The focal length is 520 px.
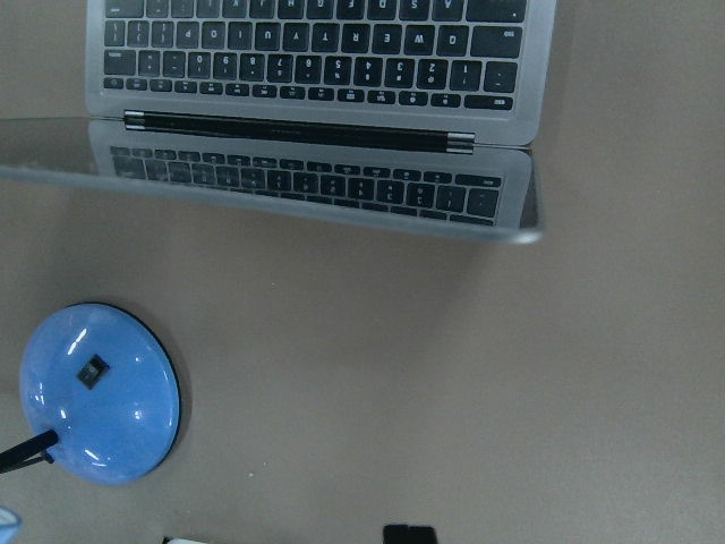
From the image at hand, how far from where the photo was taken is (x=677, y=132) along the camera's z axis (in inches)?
10.88

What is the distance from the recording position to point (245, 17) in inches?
12.79

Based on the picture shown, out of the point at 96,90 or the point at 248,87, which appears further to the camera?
the point at 96,90

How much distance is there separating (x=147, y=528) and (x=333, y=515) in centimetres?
15.8

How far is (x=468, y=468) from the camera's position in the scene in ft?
1.082

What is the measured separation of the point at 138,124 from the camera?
0.356m

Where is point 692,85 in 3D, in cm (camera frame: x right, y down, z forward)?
(17.1, -9.6, 27.2)

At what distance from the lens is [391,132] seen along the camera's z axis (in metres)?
0.309

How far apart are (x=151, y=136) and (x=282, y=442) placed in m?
0.228

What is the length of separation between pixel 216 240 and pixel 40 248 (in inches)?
6.13

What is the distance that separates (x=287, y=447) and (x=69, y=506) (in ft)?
0.691

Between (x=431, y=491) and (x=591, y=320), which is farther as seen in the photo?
(x=431, y=491)

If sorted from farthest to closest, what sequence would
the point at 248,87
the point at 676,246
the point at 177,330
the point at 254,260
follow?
the point at 177,330
the point at 254,260
the point at 248,87
the point at 676,246

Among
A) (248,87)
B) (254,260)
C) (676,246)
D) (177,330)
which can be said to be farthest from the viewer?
(177,330)

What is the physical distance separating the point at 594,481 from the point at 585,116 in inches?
8.31

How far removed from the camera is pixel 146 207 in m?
0.372

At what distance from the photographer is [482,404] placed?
0.323 metres

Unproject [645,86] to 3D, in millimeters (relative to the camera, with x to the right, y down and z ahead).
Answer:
(149, -98, 278)

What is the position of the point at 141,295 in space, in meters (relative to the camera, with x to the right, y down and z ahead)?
(-0.163, 0.018, 0.383)

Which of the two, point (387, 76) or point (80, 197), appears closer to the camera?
point (387, 76)

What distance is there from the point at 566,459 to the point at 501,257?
12.7cm

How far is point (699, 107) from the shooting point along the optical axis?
0.272m

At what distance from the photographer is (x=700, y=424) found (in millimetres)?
290
